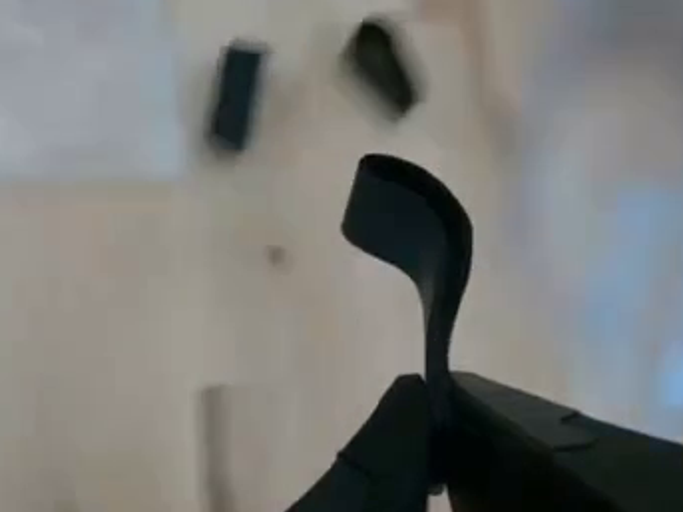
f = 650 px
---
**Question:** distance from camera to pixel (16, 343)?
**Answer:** The depth is 25.3cm.

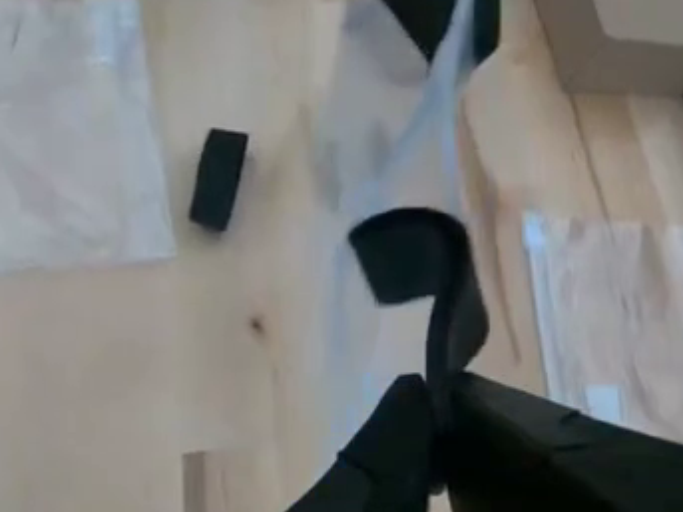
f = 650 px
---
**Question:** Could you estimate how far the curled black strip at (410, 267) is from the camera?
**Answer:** Close to 12.5cm.

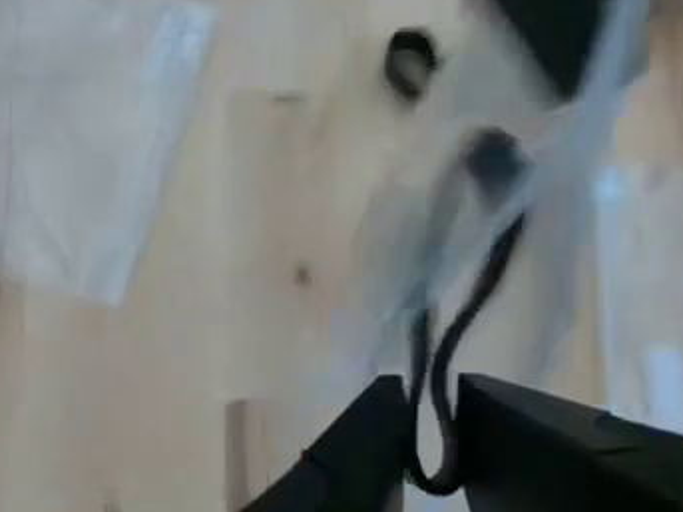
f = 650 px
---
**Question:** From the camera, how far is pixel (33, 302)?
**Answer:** Somewhere near 30.2cm.

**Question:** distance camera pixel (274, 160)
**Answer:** 33.3cm.

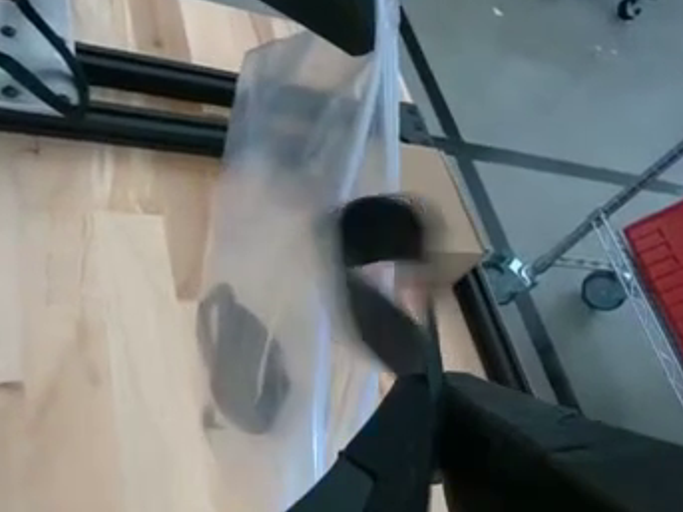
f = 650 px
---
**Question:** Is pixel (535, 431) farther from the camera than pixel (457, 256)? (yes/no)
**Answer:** no

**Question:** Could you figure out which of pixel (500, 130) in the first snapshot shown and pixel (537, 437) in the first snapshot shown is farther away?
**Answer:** I think pixel (500, 130) in the first snapshot shown.

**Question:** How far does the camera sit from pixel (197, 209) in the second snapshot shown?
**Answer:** Somewhere near 33.0cm.

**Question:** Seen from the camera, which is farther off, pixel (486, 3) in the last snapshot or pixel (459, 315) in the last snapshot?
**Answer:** Pixel (486, 3) in the last snapshot, I'd say.

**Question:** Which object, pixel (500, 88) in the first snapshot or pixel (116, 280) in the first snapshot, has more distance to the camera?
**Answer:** pixel (500, 88) in the first snapshot

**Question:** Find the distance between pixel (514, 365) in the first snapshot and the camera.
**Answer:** I'd estimate 32.4cm.

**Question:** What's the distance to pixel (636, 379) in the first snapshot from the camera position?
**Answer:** About 34.7cm.

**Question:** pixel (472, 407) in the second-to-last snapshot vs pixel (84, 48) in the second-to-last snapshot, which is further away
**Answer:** That would be pixel (84, 48) in the second-to-last snapshot.

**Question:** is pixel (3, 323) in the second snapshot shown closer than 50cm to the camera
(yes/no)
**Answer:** yes

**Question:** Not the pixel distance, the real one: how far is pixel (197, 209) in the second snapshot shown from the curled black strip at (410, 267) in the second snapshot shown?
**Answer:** 22.4cm

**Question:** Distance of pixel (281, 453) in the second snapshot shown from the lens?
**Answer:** I'd estimate 29.8cm.

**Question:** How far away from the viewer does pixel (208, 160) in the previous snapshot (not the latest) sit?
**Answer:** Approximately 32.9cm.

